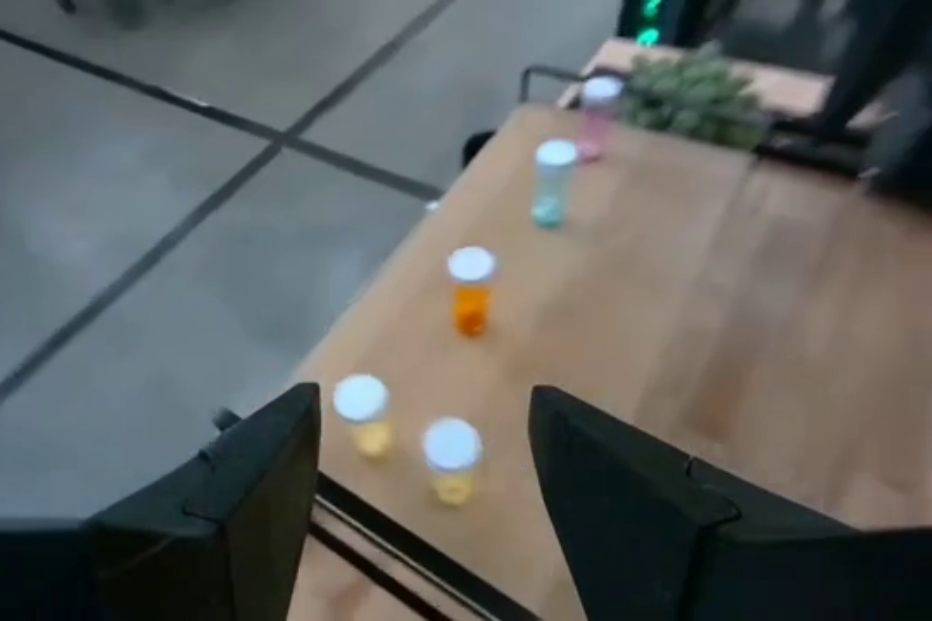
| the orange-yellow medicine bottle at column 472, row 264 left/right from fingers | Right 4.0 centimeters |
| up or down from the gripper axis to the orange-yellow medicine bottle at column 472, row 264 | Down |
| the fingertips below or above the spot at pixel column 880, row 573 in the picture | Above |
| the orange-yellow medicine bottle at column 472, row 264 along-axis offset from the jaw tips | 22.3 centimeters |
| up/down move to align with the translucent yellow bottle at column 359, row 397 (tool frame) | Down 8.2 centimeters |
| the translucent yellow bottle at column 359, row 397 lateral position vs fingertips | Left 2.4 centimeters |
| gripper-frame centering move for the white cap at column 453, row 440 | Right 2.2 centimeters; down 9.1 centimeters |
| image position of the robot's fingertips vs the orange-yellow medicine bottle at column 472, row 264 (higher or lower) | Lower |
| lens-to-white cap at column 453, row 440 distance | 26.5 centimeters |
